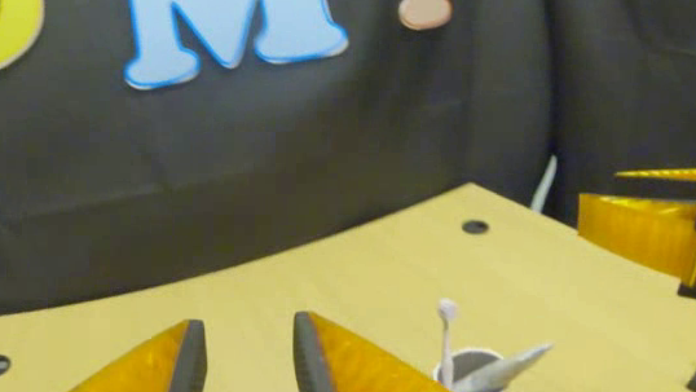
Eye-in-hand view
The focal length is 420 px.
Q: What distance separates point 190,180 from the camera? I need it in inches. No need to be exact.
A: 26 inches from the camera.
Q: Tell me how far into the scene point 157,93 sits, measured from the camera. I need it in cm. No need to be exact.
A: The depth is 61 centimetres.
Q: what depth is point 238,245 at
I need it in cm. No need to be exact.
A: 74 centimetres or so.
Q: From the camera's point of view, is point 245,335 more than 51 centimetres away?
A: Yes
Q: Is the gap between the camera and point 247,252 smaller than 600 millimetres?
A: No
